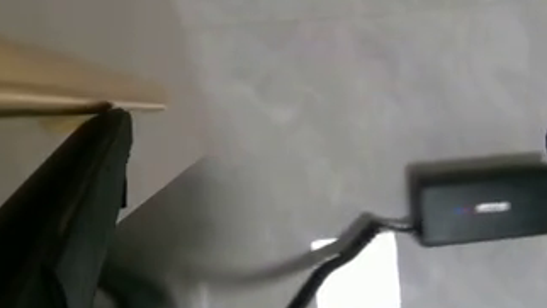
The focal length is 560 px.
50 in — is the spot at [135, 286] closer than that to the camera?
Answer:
yes
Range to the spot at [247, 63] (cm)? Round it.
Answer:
Close to 77 cm.
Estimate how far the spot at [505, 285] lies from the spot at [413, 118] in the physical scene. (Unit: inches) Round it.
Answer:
~11 in
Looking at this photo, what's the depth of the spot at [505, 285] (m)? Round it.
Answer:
It's roughly 0.80 m from the lens.
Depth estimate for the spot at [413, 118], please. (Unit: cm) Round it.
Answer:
Maybe 78 cm.
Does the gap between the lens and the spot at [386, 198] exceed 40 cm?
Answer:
yes
